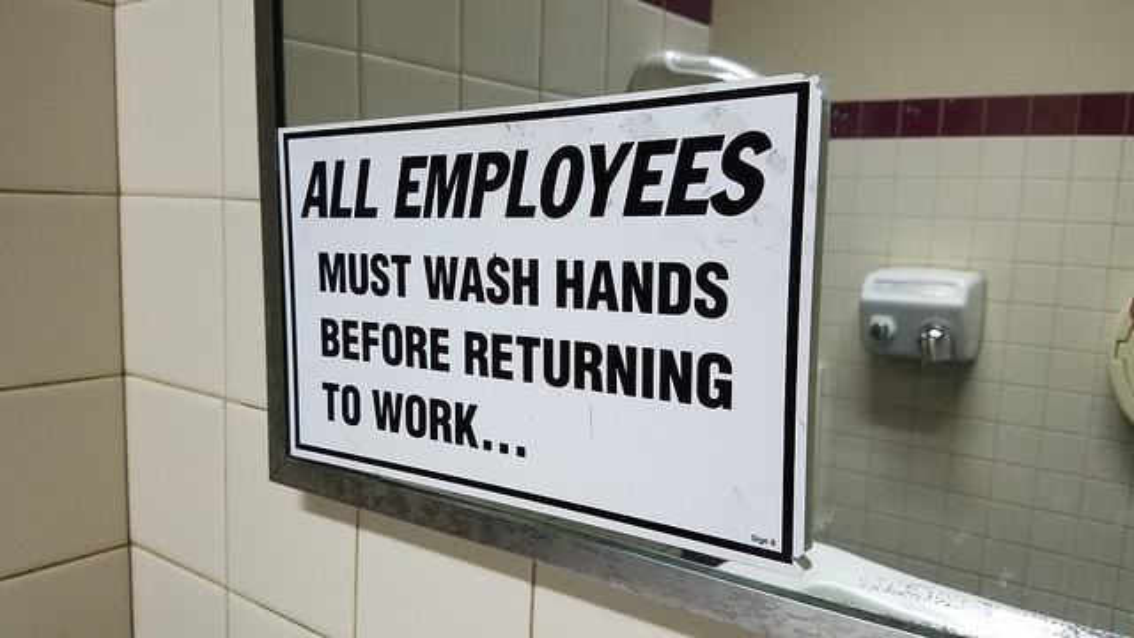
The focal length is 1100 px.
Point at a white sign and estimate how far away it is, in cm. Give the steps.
Pixel: (567, 305)
Opposite edges: (286, 268), (807, 337)
Span in pixels = sqrt((807 - 286)**2 + (337 - 268)**2) = 526 px
Actual span ~ 21.8 cm
Distance from the camera = focal length * actual span / span in pixels = 1100 * 21.8 / 526 = 45.6 cm
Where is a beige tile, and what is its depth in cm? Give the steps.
Pixel: (245, 305)
Opposite edges: (241, 202), (247, 403)
Span in pixels = sqrt((247 - 241)**2 + (403 - 202)**2) = 201 px
Actual span ~ 10.9 cm
Distance from the camera = focal length * actual span / span in pixels = 1100 * 10.9 / 201 = 59.7 cm
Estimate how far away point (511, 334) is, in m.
0.476
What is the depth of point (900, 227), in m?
0.892
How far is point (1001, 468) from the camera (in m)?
0.805
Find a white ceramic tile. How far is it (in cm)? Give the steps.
Pixel: (178, 475)
Opposite edges: (162, 385), (195, 571)
Span in pixels = sqrt((195 - 162)**2 + (571 - 385)**2) = 189 px
Actual span ~ 11.3 cm
Distance from the camera = focal length * actual span / span in pixels = 1100 * 11.3 / 189 = 65.8 cm
